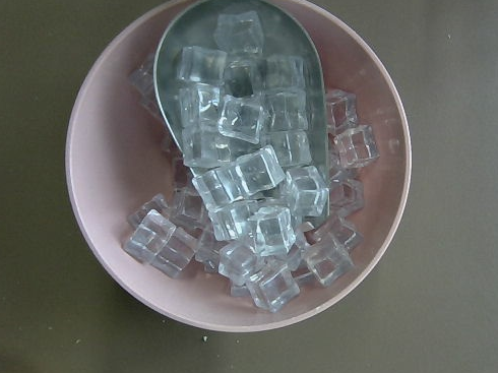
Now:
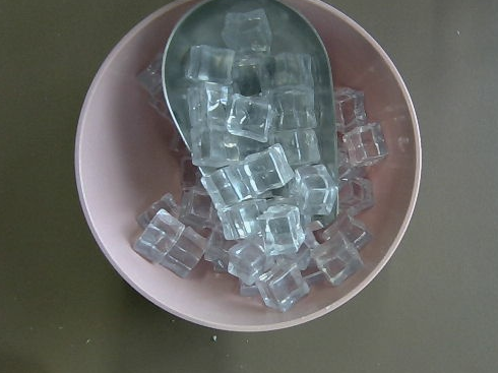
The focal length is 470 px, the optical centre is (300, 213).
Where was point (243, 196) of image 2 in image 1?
[234, 197]
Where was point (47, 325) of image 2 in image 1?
[36, 325]
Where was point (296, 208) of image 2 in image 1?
[287, 210]
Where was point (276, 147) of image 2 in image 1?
[268, 149]
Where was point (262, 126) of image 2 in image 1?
[254, 127]
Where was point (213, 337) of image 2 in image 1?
[204, 338]
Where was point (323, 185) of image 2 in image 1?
[314, 186]
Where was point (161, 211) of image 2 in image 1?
[152, 212]
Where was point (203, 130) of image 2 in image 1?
[195, 131]
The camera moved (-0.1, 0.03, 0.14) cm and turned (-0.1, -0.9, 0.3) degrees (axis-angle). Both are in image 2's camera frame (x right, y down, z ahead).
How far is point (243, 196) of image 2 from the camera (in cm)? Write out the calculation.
Same point in image 1: (234, 197)
Lens distortion: small
With the camera's turn undone = (234, 197) rotated by (0.1, 0.9, -0.3) degrees = (241, 197)
Disparity in x = 241 − 243 = -2 px, too small to triangulate
Depth ≈ 28.1 cm
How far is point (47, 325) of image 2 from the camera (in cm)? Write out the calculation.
Same point in image 1: (36, 325)
Lens distortion: small
With the camera's turn undone = (36, 325) rotated by (0.1, 0.9, -0.3) degrees = (46, 325)
Disparity in x = 46 − 47 = -1 px, too small to triangulate
Depth ≈ 36.8 cm
